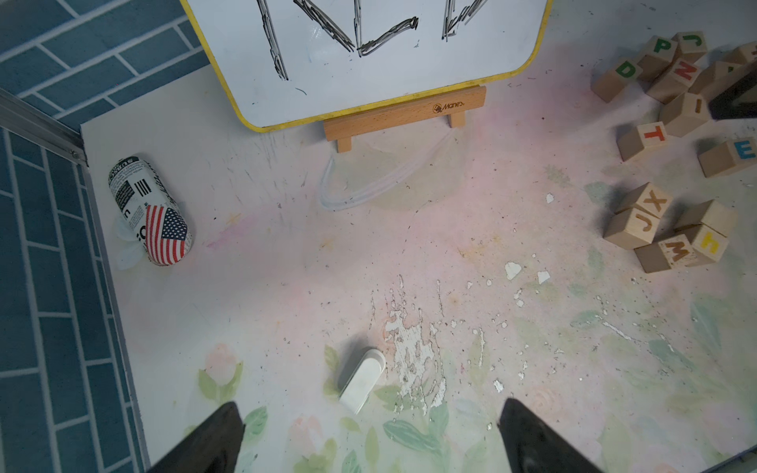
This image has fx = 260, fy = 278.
<question>The easel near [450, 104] - up or down from the gripper's centerline in the wrist image?</question>
<answer>Move up in the image.</answer>
<question>Is the block near [632, 227] positioned less than 80 centimeters from the arm's fingertips?</question>
<answer>yes</answer>
<question>Give the straight-line distance between the flag-printed can and the tool tip. Report lengths in centimetres.</question>
<answer>approx 38.5 centimeters</answer>
<question>How far should I advance the hand so its fingertips are level with the easel, in centimetres?</question>
<answer>28.4 centimeters more.</answer>
<question>Which way to the easel from the tool tip, left or right?</question>
<answer>For the easel, it's right.</answer>
